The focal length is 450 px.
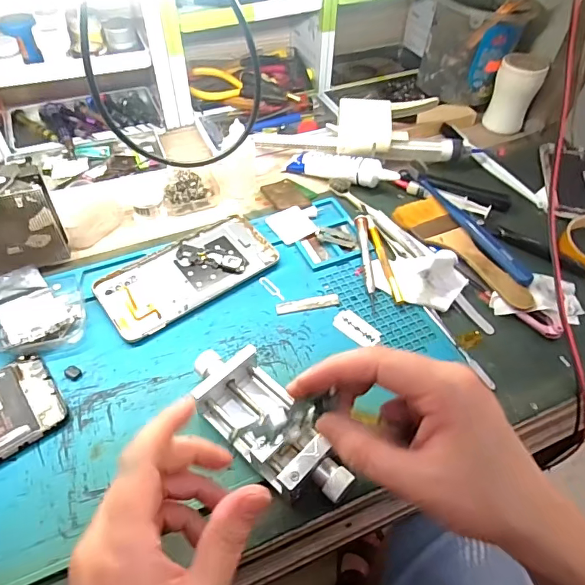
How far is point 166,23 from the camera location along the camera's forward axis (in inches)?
19.80

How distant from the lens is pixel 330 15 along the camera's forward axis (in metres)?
0.568

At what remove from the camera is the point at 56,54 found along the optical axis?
0.500 m

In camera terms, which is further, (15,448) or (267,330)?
(267,330)

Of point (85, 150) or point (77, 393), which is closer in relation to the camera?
point (77, 393)

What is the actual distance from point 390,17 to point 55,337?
664mm

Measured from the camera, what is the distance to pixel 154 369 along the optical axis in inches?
14.16

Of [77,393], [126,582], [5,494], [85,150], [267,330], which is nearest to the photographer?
[126,582]

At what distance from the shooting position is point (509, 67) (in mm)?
559

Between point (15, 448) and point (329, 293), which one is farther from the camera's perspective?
point (329, 293)

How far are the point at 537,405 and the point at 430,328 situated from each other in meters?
0.099

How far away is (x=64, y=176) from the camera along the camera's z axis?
517mm

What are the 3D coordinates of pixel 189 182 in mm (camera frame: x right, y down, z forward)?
(-114, -121, 498)

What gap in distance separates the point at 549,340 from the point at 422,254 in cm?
13.0

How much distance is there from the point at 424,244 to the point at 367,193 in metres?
0.106

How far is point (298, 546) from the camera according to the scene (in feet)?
1.375

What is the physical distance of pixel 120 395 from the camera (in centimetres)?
34.5

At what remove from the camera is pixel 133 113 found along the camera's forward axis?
0.576 m

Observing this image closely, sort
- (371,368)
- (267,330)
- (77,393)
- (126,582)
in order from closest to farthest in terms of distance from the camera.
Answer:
1. (126,582)
2. (371,368)
3. (77,393)
4. (267,330)

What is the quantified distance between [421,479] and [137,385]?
0.744 ft

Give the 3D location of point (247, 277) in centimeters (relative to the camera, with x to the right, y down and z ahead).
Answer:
(-4.3, -1.4, 42.5)

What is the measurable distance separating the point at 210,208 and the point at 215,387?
0.774 ft

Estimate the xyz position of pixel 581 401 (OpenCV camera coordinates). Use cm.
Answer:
(22.4, 8.5, 35.6)
